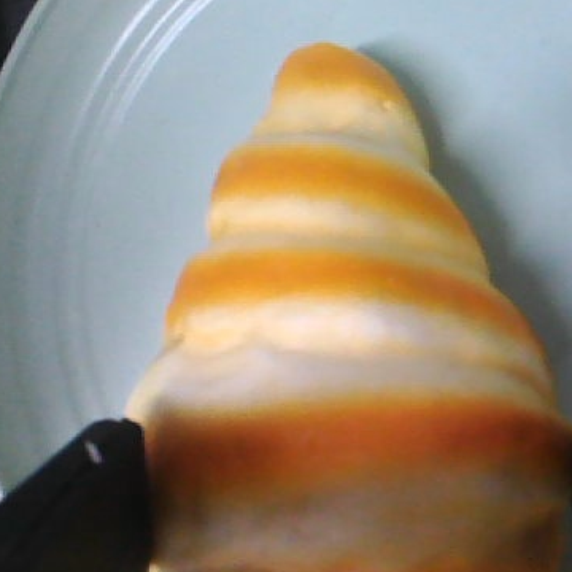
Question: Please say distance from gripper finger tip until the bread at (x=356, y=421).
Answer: The gap is 1.2 cm.

